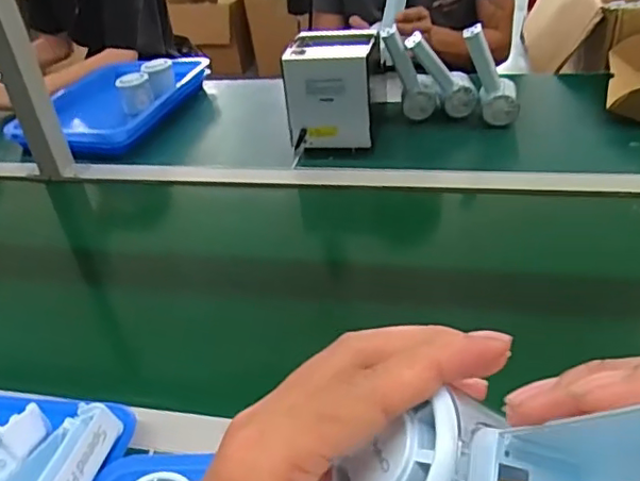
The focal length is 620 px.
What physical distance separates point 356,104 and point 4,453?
2.019 feet

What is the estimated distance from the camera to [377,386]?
18.5 centimetres

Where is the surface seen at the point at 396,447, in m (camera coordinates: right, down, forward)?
(0.024, 0.064, 0.193)

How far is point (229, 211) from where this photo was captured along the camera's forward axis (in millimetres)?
1542

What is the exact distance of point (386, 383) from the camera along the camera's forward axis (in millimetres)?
185

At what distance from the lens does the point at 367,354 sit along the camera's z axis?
8.10 inches

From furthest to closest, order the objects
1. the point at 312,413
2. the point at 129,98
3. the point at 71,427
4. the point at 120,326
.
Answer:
1. the point at 120,326
2. the point at 129,98
3. the point at 71,427
4. the point at 312,413

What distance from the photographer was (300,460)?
179 millimetres

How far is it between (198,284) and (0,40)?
2.774ft

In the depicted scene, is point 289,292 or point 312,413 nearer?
point 312,413

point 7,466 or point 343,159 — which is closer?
point 7,466

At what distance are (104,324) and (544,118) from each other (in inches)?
46.29

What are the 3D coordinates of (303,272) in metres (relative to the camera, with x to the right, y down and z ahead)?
(-0.044, 0.086, 1.643)

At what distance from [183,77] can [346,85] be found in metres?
0.426

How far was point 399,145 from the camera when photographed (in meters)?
0.937

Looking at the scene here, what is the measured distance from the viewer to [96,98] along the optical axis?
1227mm

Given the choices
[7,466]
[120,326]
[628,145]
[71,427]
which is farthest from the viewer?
[120,326]

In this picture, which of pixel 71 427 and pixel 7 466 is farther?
pixel 71 427

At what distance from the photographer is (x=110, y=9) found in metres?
1.369

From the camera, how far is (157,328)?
5.243 feet

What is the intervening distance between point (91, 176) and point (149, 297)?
645mm

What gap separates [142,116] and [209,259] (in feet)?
1.935

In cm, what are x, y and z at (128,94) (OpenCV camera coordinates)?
(-33.9, -25.8, 109.6)
